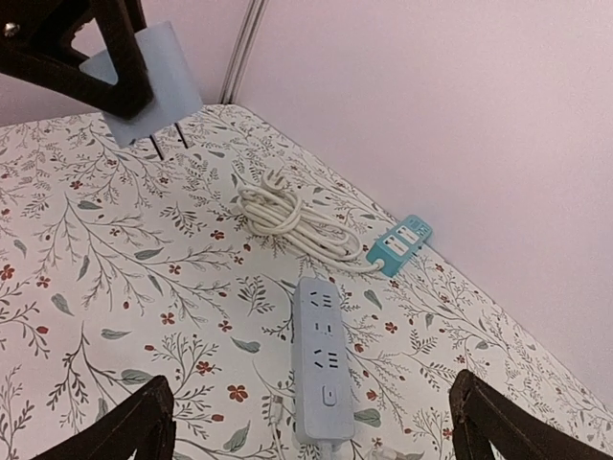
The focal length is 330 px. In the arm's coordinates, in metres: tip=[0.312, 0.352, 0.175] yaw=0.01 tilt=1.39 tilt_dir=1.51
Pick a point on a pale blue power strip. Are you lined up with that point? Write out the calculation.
Pale blue power strip: at (395, 248)
Spot straight below the gripper: below the picture
Offset right in the picture ≈ 0.180 m
Offset up in the picture ≈ 0.301 m
Picture right, in the arm's axes = (cos(yaw), sin(yaw)) = (cos(0.01), sin(0.01)) = (1.000, 0.010)
Picture up, in the arm's axes = (-sin(yaw), cos(yaw)) = (-0.010, 1.000)
Move = offset right · picture right + offset up · picture up = 0.180 · (1.000, 0.010) + 0.301 · (-0.010, 1.000) = (0.177, 0.303) m
Target = tip + move = (0.312, 0.352) + (0.177, 0.303) = (0.489, 0.655) m
Distance to move = √(0.177² + 0.303²) = 0.351 m
Lined up (within 0.02 m)? 0.351 ≥ 0.02, so no
